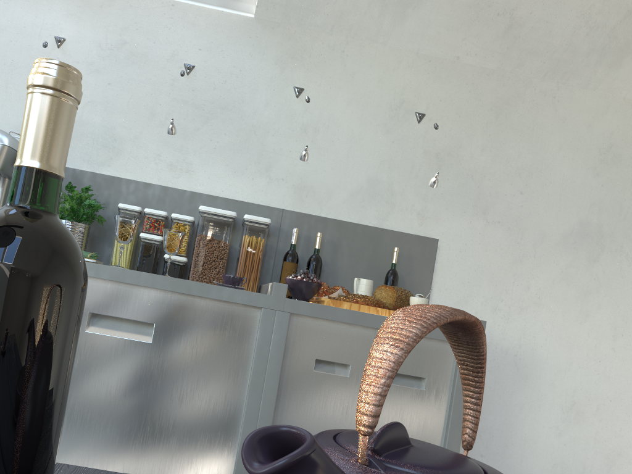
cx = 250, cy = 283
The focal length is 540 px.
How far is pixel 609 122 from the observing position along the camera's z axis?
106 inches

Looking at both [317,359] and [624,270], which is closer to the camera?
[317,359]

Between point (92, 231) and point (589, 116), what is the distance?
2509 mm

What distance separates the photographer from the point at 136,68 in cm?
253

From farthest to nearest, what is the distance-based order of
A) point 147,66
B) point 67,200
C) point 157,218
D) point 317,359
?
point 147,66
point 157,218
point 67,200
point 317,359

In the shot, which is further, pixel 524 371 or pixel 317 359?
pixel 524 371

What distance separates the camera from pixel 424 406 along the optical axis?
6.67 ft

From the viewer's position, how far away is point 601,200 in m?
2.69

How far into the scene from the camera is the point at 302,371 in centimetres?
200

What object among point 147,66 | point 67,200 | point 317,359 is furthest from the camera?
point 147,66

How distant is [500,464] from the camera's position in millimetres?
2611

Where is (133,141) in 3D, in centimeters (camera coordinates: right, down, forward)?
(-53, -66, 252)

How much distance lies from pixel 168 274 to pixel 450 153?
150 cm

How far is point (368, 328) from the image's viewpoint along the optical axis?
2.02 metres

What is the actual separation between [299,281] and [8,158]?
1.24 metres

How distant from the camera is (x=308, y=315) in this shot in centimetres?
198

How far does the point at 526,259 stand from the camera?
2650mm

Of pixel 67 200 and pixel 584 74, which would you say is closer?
pixel 67 200

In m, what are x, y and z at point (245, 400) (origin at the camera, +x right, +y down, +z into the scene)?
(-0.02, 0.43, 1.98)

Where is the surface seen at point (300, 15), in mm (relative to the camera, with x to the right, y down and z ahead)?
(258, -1269, 2558)

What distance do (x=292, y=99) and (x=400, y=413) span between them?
1515mm

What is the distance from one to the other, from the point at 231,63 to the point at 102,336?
146 cm

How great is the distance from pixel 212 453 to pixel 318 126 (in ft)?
5.18
